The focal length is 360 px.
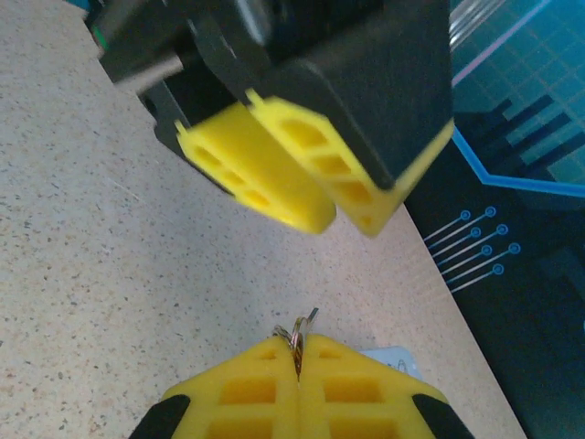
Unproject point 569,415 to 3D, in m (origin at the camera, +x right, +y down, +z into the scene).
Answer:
(0.398, 0.277, 0.512)

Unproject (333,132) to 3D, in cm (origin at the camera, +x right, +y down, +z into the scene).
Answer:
(0.8, -1.9, 7.3)

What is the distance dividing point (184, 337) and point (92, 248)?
0.099 meters

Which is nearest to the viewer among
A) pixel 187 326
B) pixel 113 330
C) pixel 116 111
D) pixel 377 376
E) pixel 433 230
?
pixel 377 376

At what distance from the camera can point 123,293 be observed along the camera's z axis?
10.72 inches

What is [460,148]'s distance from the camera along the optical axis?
68.0 cm

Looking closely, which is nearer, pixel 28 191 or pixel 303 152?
pixel 303 152

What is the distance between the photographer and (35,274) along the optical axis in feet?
0.791

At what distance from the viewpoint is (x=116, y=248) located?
0.289 m

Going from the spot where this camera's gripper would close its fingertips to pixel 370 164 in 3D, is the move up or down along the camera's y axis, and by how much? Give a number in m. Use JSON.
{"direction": "up", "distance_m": 0.047}

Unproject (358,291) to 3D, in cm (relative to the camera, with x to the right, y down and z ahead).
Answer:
(8.4, 8.8, 46.4)

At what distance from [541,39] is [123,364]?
0.763 meters

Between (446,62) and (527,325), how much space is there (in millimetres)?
610

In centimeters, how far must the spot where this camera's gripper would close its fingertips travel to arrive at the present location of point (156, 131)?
8.4

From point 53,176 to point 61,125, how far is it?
6.1 centimetres

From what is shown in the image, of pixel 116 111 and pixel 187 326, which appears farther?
pixel 116 111

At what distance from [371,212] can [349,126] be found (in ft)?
0.111

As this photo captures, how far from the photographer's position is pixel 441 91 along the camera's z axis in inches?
3.64

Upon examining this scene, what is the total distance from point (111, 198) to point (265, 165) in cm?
24.3

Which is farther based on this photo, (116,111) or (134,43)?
(116,111)

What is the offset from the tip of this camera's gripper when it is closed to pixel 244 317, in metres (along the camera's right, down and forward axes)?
(-0.047, 0.053, 0.237)

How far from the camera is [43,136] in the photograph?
0.993ft

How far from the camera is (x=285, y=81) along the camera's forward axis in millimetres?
67

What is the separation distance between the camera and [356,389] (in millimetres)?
72

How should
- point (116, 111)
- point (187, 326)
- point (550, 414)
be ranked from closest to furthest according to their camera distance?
1. point (187, 326)
2. point (116, 111)
3. point (550, 414)

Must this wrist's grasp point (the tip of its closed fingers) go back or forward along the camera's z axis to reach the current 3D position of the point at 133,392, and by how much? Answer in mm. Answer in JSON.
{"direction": "forward", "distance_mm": 146}

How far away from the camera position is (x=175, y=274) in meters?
0.309
